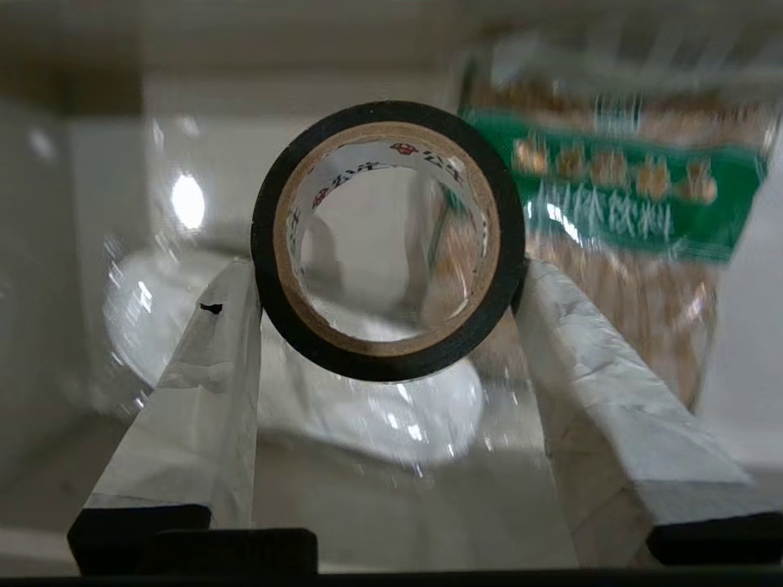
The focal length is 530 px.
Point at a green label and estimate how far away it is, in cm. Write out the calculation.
Location: (626, 192)
Edges: (598, 243), (614, 137)
Span in the image = √((614 - 598)² + (243 - 137)²) = 107 px
True span ≈ 6.5 cm
Distance from the camera = focal length · true span / span in the image = 530 · 6.5 / 107 = 32.2 cm
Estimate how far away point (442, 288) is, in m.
0.35
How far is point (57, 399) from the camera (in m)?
0.39
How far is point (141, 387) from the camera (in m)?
0.41
